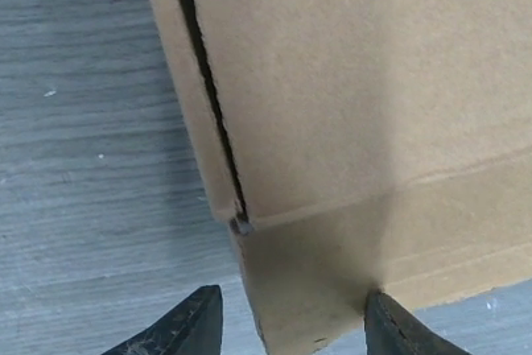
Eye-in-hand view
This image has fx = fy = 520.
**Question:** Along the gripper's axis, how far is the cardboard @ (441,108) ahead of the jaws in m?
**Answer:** 0.010 meters

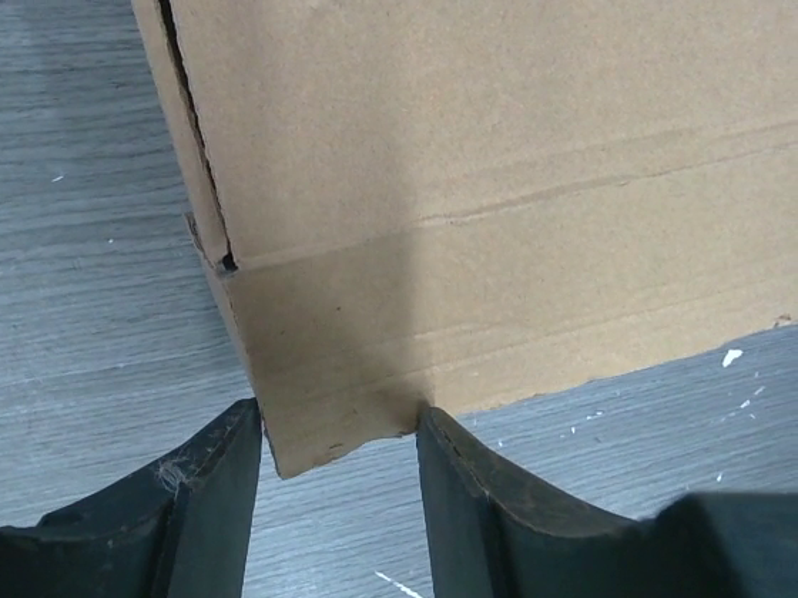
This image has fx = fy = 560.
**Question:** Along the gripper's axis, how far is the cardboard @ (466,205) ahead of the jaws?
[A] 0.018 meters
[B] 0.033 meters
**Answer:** [A]

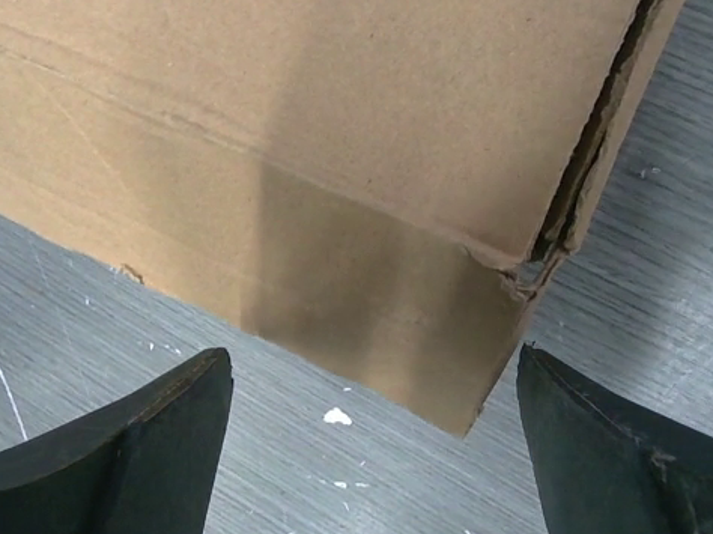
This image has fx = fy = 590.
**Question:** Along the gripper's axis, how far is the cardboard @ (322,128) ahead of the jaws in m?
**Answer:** 0.014 meters

